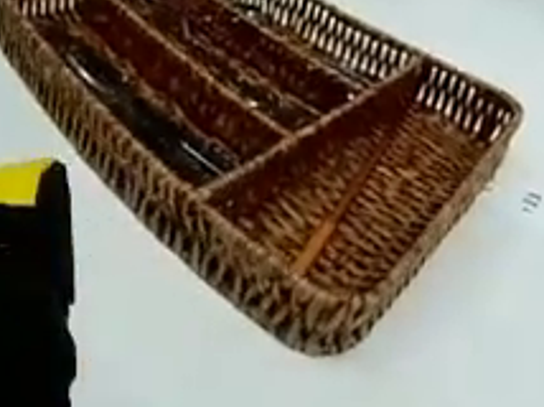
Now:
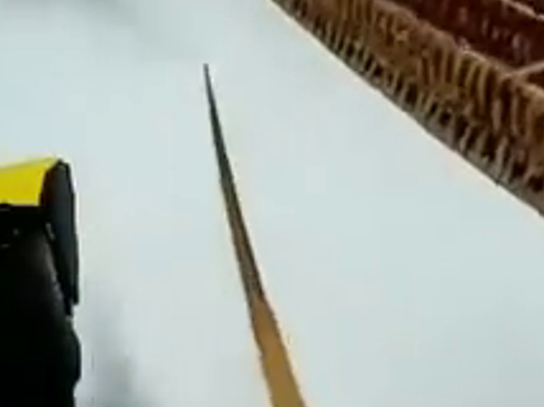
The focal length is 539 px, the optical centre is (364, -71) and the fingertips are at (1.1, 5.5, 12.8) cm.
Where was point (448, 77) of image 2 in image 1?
[146, 182]
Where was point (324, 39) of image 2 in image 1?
[46, 109]
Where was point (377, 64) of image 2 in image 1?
[92, 143]
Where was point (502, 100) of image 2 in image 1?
[190, 216]
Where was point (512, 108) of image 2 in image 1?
[199, 223]
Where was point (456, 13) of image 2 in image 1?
[168, 81]
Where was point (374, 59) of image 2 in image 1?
[90, 137]
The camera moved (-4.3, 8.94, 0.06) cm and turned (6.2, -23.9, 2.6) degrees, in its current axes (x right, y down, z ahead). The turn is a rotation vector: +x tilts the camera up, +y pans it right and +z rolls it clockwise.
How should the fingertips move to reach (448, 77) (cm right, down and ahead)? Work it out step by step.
Match in image 1: (146, 182)
Lens distortion: too large to triangulate
Depth by eye ≈ 24.8 cm
Right of the camera ≈ 4.0 cm
Down from the camera ≈ 7.1 cm
Offset = (right, down, depth) - fingertips = (4.0, 7.1, 24.8) - (1.1, 5.5, 12.8) = (2.9, 1.6, 12.0) cm
Between the fingers? no
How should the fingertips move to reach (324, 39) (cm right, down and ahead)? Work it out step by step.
Match in image 1: (46, 109)
Lens distortion: too large to triangulate
Depth by eye ≈ 34.4 cm
Right of the camera ≈ -2.6 cm
Down from the camera ≈ 7.2 cm
Offset = (right, down, depth) - fingertips = (-2.6, 7.2, 34.4) - (1.1, 5.5, 12.8) = (-3.7, 1.7, 21.6) cm
Between the fingers? no
